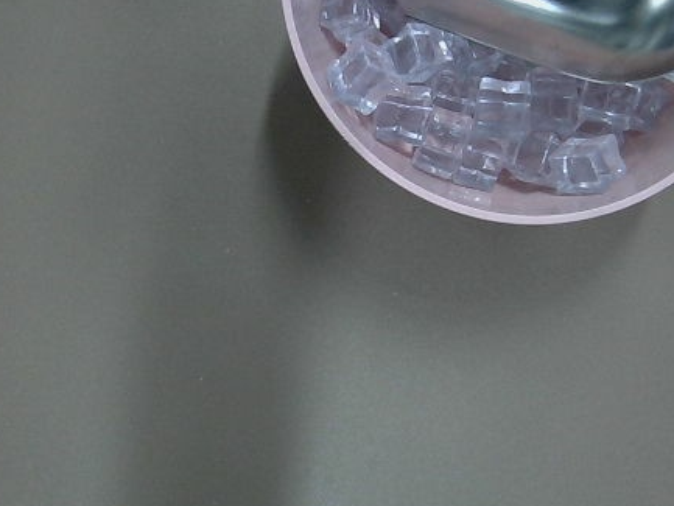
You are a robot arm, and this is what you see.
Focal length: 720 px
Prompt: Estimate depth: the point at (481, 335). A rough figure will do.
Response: The depth is 37 cm.

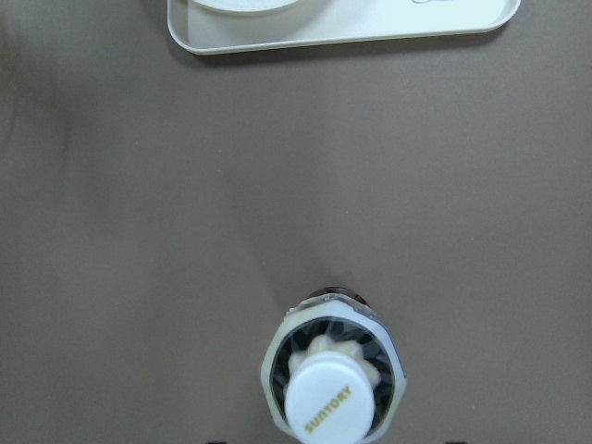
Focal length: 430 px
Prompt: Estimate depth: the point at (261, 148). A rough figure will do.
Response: The depth is 37 cm.

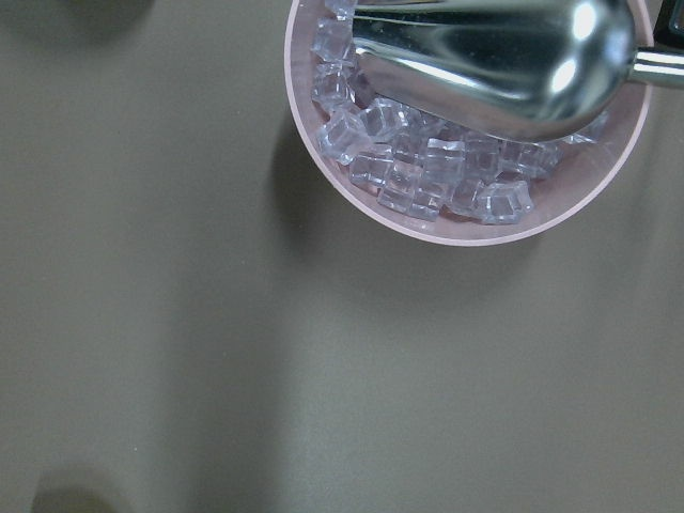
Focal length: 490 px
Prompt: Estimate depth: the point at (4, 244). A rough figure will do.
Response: The depth is 36 cm.

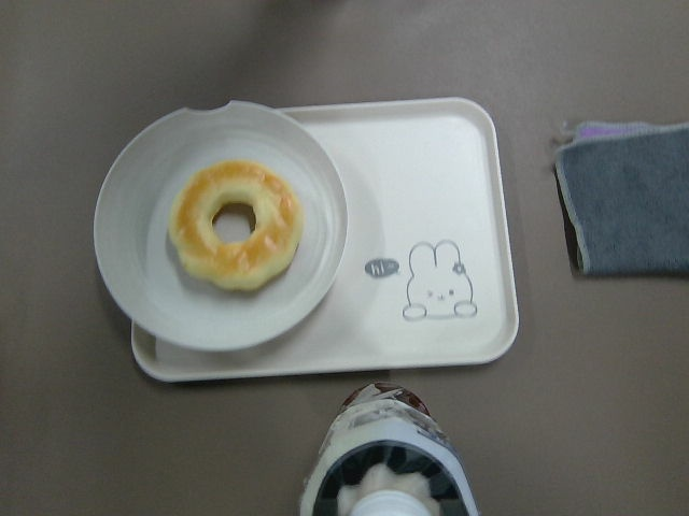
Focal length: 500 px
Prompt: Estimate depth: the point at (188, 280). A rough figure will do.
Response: The depth is 41 cm.

